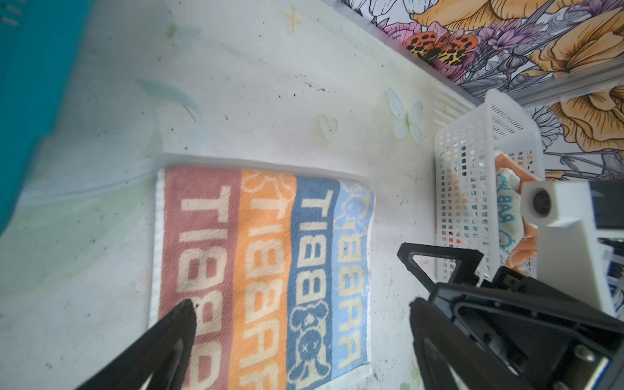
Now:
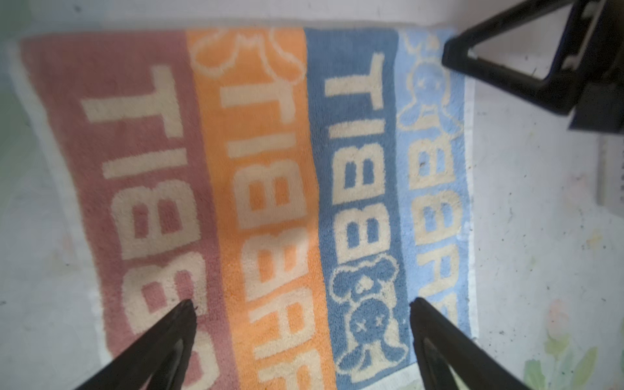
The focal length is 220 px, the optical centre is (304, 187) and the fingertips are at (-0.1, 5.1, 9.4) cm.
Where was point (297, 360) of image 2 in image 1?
[265, 371]
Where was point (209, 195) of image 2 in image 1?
[234, 256]
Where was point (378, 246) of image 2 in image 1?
[319, 295]
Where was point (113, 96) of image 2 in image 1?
[198, 198]
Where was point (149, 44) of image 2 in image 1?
[222, 174]
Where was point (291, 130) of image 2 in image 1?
[281, 223]
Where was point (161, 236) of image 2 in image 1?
[203, 279]
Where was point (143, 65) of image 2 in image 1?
[218, 185]
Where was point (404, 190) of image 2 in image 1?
[335, 262]
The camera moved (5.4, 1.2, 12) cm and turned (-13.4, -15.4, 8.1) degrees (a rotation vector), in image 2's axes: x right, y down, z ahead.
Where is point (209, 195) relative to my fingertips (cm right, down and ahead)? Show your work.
Match in image 1: (234, 256)
Lens distortion: small
Corrected for the turn = (234, 256) rotated by (13.4, 15.4, -8.1) degrees = (303, 205)
Parallax in x = 303 - 209 = 94 px
Pixels from centre = 303 - 304 = -1 px
Depth = (focal length * move right - pixels from centre * move ahead) / parallax = (220 * 5.4 - (-1) * 12) / 94 = (1188 - (-12)) / 94 = 1200 / 94 = 12.8 cm
Right of the camera = (x - centre x) * depth / focal length = (209 - 304) * 12.8 / 220 = -5.5 cm
Down from the camera = (y - centre y) * depth / focal length = (195 - 187) * 12.8 / 220 = 0.5 cm
From the fingertips = (right, down, depth) - fingertips = (-5.5, 0.5, 12.8) - (-0.1, 5.1, 9.4) = (-5.4, -4.6, 3.4) cm
Between the fingers? no
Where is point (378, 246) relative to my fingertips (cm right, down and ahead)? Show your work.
Match in image 1: (319, 295)
Lens distortion: small, but non-square pixels can throw off triangulation
Depth ≈ 16.1 cm
Right of the camera ≈ 5.5 cm
Down from the camera ≈ 4.1 cm
From the fingertips = (right, down, depth) - fingertips = (5.5, 4.1, 16.1) - (-0.1, 5.1, 9.4) = (5.6, -1.0, 6.7) cm
Between the fingers? no
